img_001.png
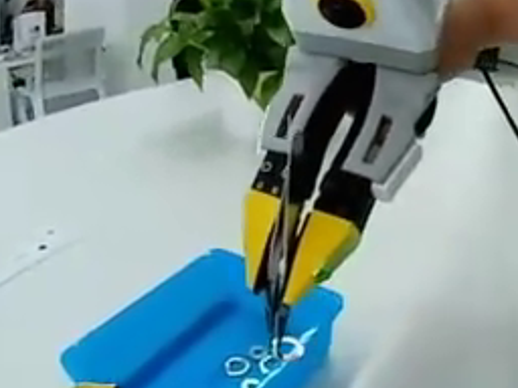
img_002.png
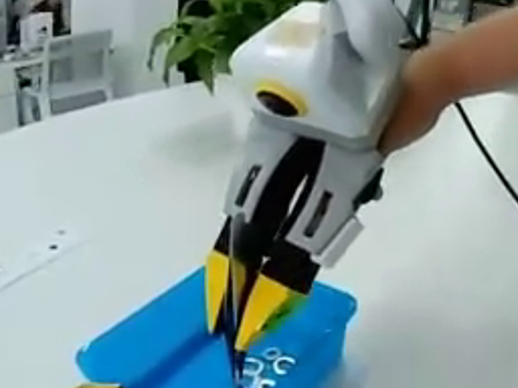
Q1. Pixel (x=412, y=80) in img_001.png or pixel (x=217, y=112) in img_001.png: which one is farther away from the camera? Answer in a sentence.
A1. Comparing pixel (x=217, y=112) in img_001.png and pixel (x=412, y=80) in img_001.png, the more distant object is pixel (x=217, y=112) in img_001.png.

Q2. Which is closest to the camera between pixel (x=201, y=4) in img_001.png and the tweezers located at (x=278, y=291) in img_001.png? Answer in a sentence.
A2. From the camera's viewpoint, the closer of pixel (x=201, y=4) in img_001.png and the tweezers located at (x=278, y=291) in img_001.png is the tweezers located at (x=278, y=291) in img_001.png.

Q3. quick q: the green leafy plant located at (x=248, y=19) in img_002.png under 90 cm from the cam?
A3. yes

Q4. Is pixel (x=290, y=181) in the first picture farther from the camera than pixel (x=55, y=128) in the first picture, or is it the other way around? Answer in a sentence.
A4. As for pixel (x=290, y=181) in the first picture and pixel (x=55, y=128) in the first picture, the farther away is pixel (x=55, y=128) in the first picture.

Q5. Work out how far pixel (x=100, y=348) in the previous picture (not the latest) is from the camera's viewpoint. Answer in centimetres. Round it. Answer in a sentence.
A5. The z-distance from the camera to pixel (x=100, y=348) in the previous picture (not the latest) is 26 cm.

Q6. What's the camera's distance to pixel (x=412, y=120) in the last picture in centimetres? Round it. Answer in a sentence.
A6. In camera coordinates, pixel (x=412, y=120) in the last picture has a depth of 24 cm.

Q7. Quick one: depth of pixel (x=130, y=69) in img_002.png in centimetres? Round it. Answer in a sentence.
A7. In camera coordinates, pixel (x=130, y=69) in img_002.png has a depth of 321 cm.

